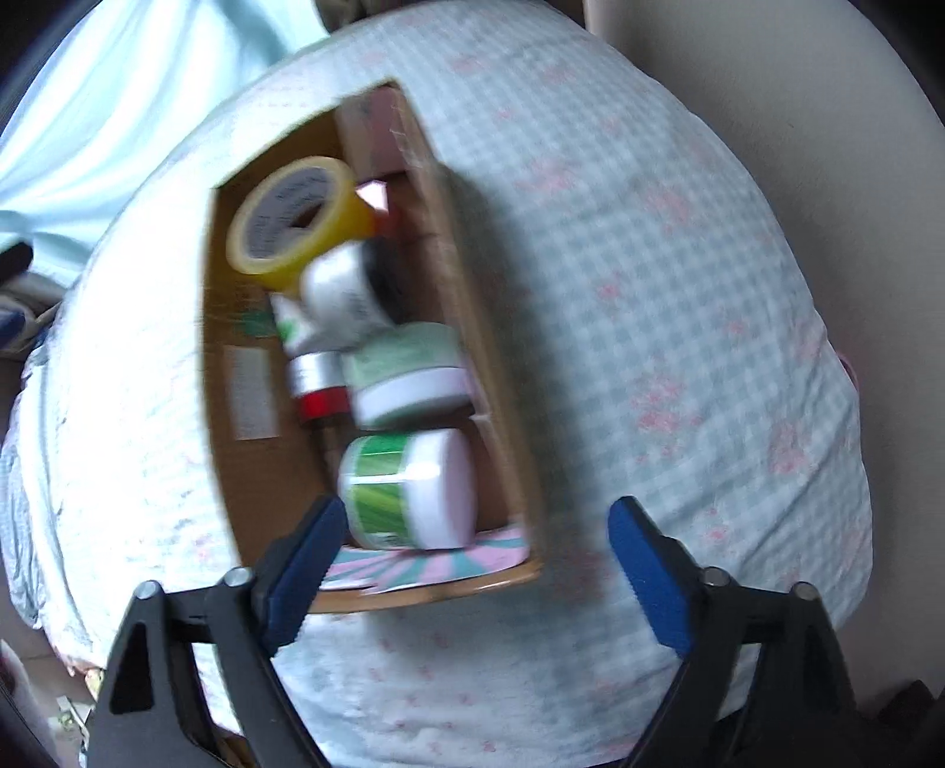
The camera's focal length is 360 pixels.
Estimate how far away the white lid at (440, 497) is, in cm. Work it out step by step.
Actual size ~ 7.2 cm
Edges: (434, 430), (445, 548)
Apparent size = sqrt((445 - 434)**2 + (548 - 430)**2) = 119 px
Distance = focal length * actual size / apparent size = 360 * 7.2 / 119 = 21.8 cm
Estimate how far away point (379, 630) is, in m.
0.275
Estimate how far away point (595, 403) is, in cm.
25.9
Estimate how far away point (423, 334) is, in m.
0.220
